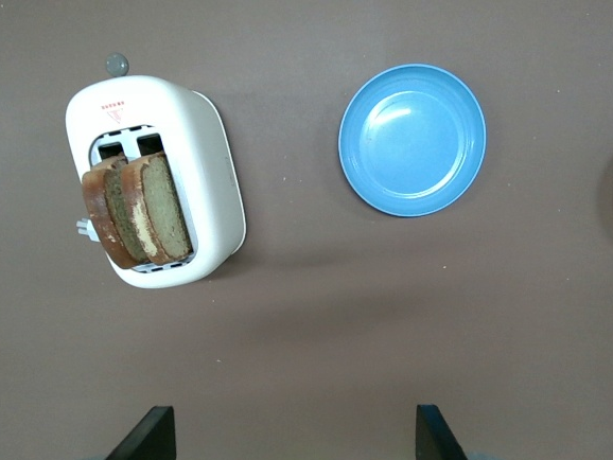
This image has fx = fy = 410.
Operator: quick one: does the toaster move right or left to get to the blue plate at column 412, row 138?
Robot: right
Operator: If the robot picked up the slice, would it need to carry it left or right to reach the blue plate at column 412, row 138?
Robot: right
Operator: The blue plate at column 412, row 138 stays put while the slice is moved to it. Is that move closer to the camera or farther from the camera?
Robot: farther
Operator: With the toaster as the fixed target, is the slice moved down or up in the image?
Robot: up
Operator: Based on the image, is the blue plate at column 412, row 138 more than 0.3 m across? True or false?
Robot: false
